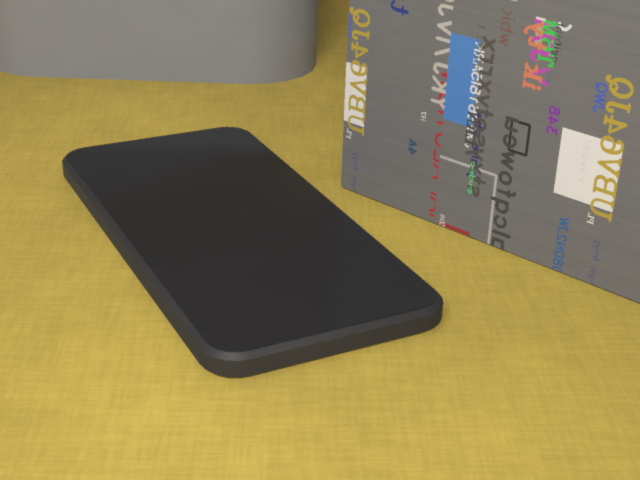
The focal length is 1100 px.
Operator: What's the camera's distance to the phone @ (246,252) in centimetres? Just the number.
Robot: 33.3
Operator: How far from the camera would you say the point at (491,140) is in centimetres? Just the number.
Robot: 34.6
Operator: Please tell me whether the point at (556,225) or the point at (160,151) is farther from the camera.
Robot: point at (160,151)
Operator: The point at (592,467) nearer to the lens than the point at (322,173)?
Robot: Yep
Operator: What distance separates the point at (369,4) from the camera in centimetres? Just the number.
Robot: 36.1
